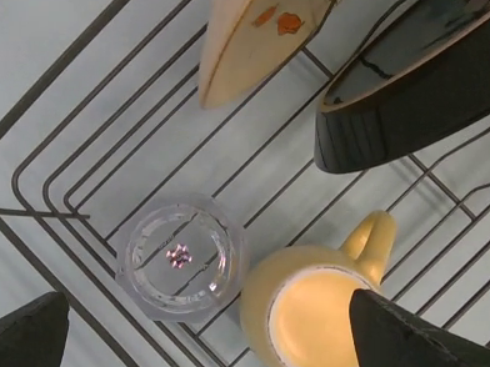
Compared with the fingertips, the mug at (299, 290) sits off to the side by 4 cm right.
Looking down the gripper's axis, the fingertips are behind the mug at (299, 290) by 4 cm.
